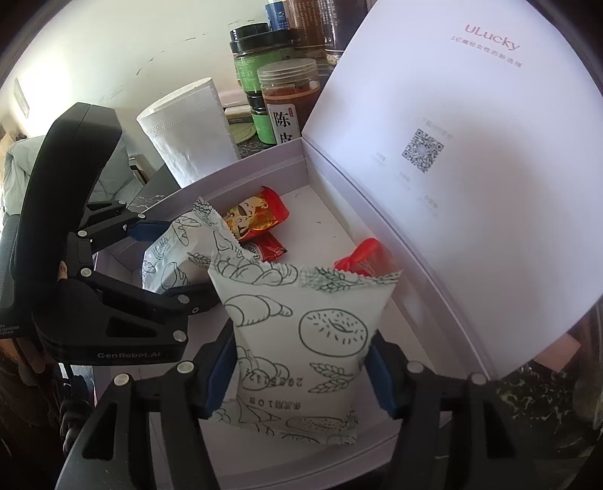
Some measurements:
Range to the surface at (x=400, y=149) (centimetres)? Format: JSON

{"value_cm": 10.8}

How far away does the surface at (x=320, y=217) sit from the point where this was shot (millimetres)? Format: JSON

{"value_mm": 201}

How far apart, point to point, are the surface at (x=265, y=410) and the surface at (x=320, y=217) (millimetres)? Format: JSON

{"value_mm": 159}

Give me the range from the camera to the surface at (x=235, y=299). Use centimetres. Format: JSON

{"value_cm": 9.8}

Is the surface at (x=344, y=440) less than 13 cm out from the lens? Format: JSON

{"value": true}

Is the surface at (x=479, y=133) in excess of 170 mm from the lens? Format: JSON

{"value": false}

